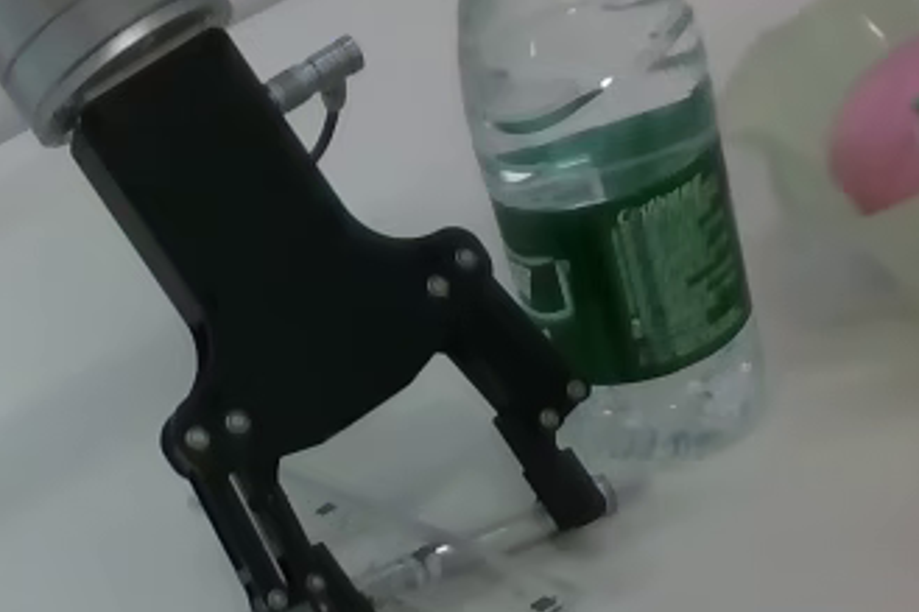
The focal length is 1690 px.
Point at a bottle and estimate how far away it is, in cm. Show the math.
Location: (607, 166)
Endpoints: (478, 172), (717, 128)
Size in pixels = sqrt((717 - 478)^2 + (172 - 128)^2) = 243 px
Real size ≈ 5.8 cm
Distance from the camera = focal length * real size / size in pixels = 1690 * 5.8 / 243 = 40.3 cm
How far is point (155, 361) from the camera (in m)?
0.613
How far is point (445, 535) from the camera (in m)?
0.463
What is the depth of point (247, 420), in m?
0.378
